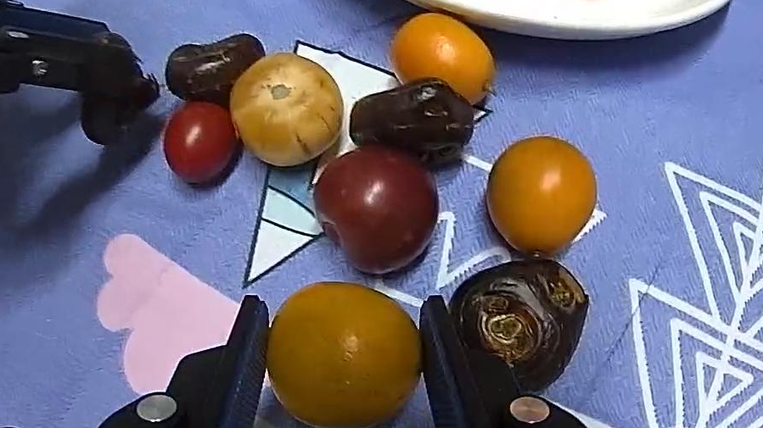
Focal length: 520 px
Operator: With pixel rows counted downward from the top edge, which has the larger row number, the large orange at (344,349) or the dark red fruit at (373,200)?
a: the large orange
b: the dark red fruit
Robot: a
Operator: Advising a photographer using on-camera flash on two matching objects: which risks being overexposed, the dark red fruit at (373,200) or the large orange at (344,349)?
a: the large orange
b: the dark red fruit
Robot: a
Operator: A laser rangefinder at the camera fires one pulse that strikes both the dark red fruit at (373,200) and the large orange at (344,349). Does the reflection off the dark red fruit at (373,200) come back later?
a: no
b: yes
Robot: b
